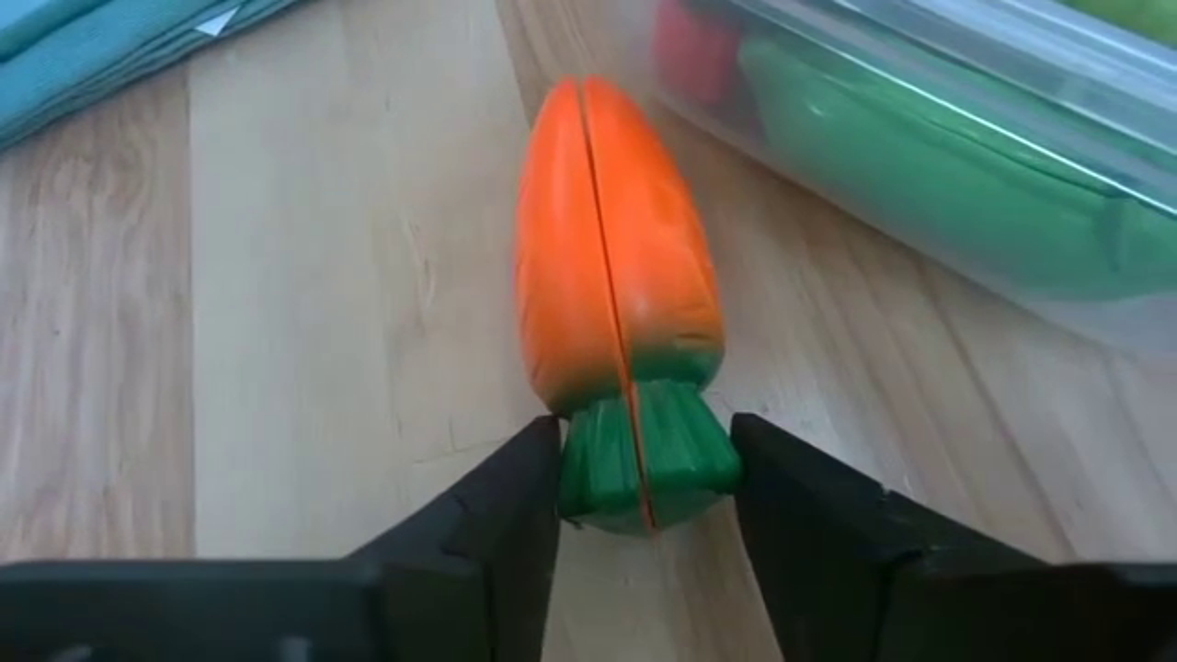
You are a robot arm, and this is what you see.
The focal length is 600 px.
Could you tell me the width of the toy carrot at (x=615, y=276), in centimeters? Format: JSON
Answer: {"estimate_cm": 3.4}
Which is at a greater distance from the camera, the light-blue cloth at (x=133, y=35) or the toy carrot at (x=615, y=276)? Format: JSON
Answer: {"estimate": "light-blue cloth"}
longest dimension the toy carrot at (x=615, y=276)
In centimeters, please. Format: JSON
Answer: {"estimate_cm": 8.0}
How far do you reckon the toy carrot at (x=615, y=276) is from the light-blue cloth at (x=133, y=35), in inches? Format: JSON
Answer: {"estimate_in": 6.0}
